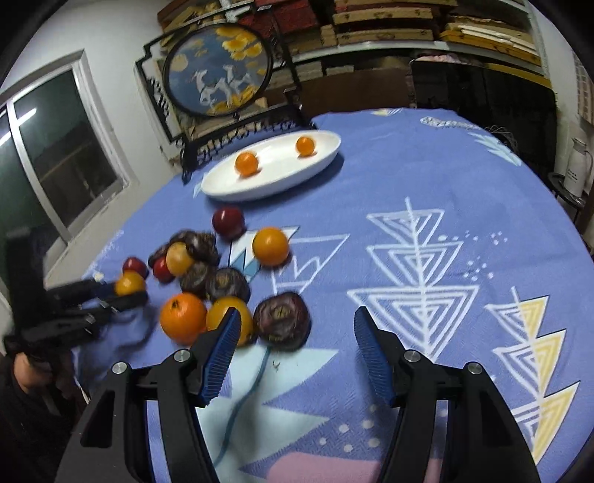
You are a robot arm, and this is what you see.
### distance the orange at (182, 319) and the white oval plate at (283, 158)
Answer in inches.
14.6

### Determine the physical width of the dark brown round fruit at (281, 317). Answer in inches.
1.5

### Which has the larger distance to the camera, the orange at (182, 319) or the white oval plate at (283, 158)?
white oval plate

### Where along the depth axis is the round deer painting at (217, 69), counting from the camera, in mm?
438

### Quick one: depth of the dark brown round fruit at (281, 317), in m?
0.154

